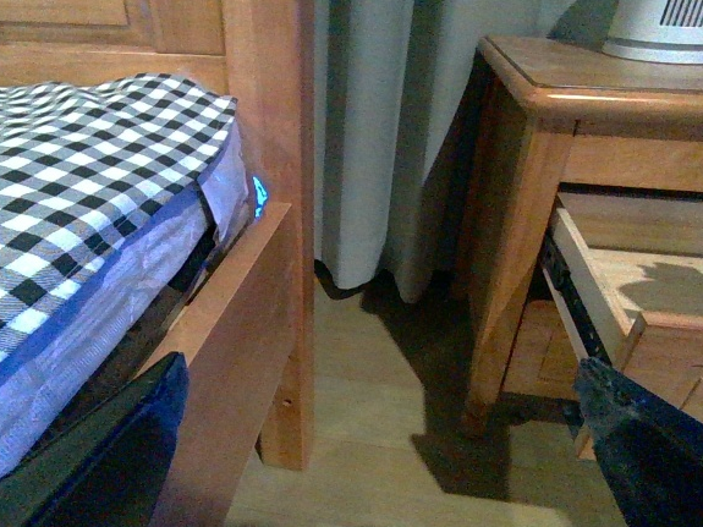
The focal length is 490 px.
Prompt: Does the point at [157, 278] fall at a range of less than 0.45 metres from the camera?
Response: yes

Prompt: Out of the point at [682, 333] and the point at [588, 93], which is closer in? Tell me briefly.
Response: The point at [682, 333] is closer to the camera.

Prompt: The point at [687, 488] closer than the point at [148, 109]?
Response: yes

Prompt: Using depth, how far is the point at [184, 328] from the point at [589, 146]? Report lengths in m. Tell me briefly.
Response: The distance is about 0.390 metres.

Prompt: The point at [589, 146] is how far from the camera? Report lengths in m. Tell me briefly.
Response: I'd estimate 0.453 metres.

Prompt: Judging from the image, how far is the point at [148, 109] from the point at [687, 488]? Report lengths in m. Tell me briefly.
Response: I get 0.341 metres.

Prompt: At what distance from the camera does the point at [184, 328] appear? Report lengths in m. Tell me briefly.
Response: 0.265 metres from the camera.

